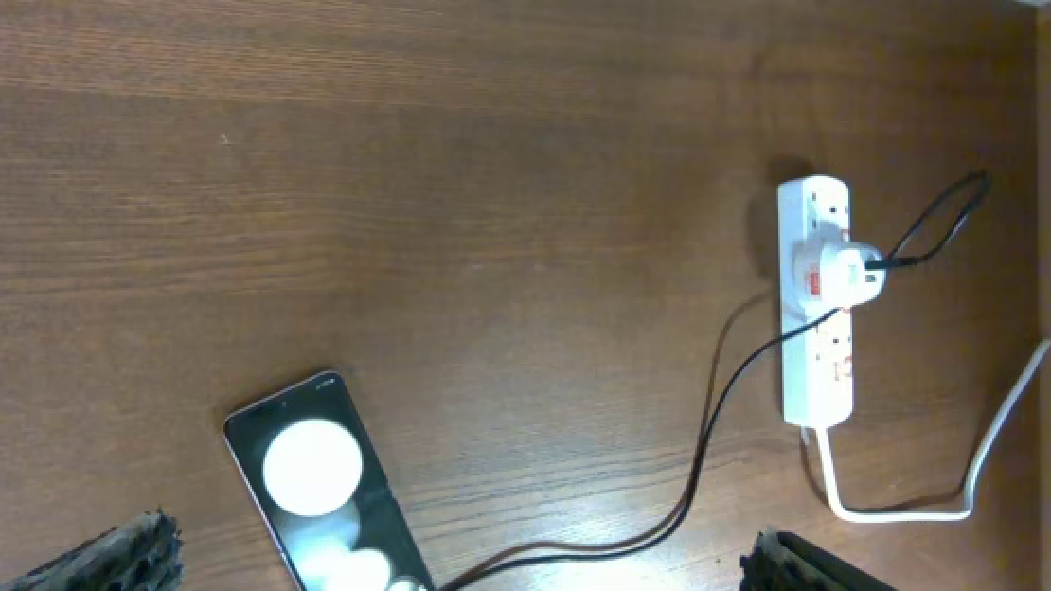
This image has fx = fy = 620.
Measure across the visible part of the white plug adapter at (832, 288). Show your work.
Physical size ≈ 20.2 cm
Endpoints: (829, 178), (836, 422)
Apparent size = √((836 - 829)² + (422 - 178)²) = 244 px
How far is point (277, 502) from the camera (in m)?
0.344
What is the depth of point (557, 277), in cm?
42.5
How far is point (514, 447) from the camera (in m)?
0.415
